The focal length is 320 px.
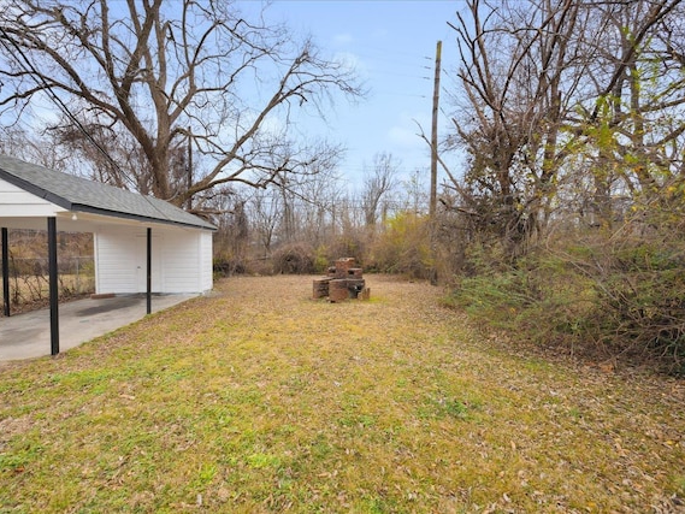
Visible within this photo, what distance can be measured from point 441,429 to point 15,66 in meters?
8.16

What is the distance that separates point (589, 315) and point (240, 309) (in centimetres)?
657

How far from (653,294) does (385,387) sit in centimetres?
310

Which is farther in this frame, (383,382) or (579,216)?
(579,216)

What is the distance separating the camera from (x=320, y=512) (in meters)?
1.91

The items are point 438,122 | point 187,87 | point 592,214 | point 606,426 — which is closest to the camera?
point 606,426

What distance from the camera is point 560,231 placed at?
16.0 ft

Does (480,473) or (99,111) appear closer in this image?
(480,473)

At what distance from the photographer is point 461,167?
8.14 metres

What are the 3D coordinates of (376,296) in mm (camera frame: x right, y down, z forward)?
(960, 1157, 9399)

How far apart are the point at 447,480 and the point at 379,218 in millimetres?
17476

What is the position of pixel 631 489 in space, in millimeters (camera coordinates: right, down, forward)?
(1848, 1491, 2141)

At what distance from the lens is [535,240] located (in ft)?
19.0

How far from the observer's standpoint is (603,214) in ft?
14.0

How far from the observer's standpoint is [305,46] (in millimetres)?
13112

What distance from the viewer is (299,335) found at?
17.9 feet

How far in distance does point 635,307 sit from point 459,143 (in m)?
5.25

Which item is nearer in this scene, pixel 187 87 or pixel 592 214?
pixel 592 214

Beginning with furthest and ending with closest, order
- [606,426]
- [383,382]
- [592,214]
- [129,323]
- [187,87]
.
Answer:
[187,87] → [129,323] → [592,214] → [383,382] → [606,426]

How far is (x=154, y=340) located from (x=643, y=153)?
7.00m

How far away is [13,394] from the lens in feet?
10.8

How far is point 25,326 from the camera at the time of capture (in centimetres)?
594

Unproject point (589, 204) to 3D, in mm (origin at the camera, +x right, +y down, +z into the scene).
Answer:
(3227, -694, 4356)
